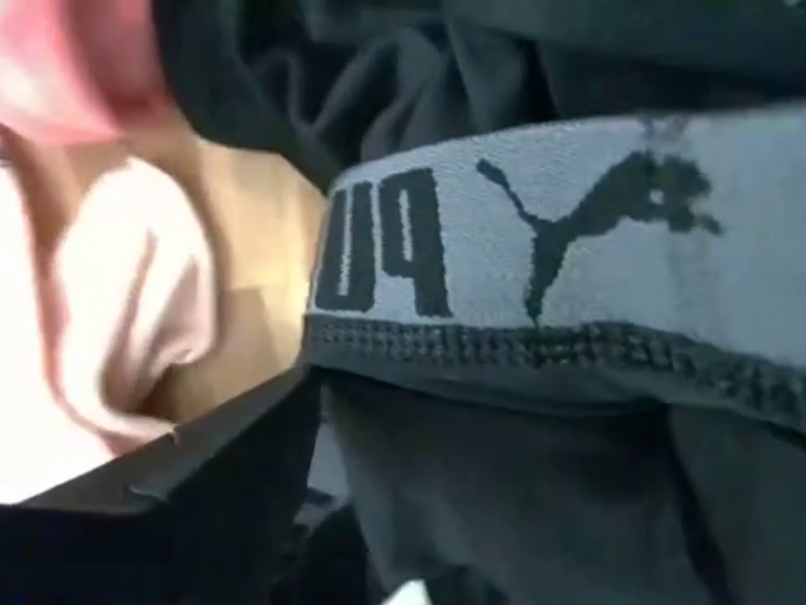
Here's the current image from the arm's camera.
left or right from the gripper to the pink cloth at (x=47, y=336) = Left
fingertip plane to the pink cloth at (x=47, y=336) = 4.7 cm
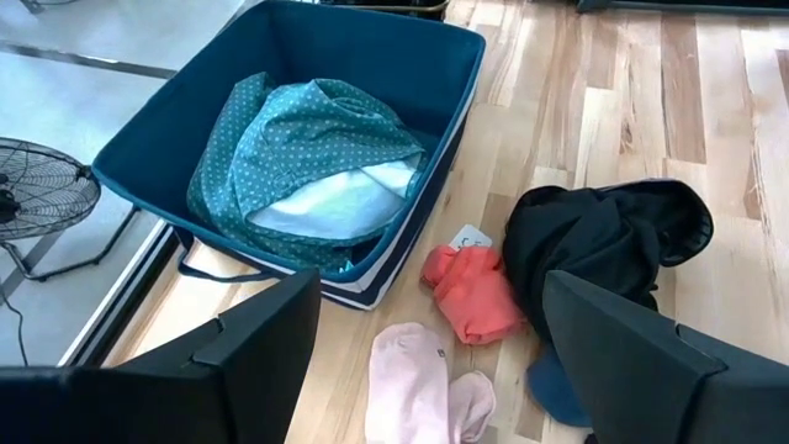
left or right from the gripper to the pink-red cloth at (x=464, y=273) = Right
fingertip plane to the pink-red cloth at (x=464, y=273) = 22.9 cm
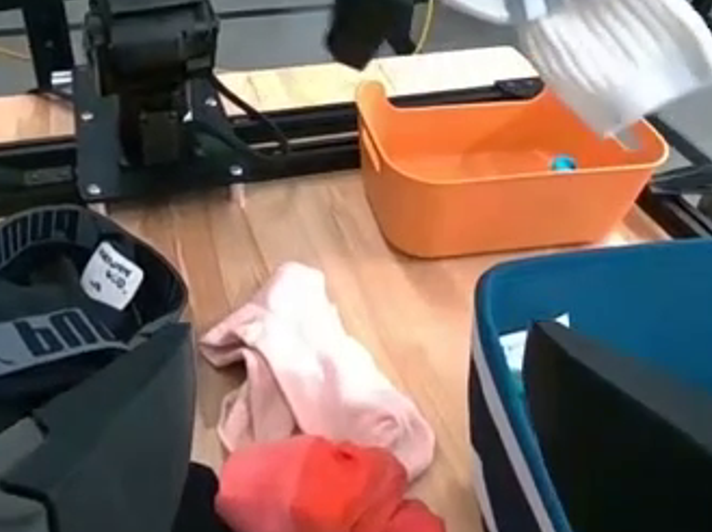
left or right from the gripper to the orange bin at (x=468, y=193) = Right
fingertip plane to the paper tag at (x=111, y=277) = 31.6 cm
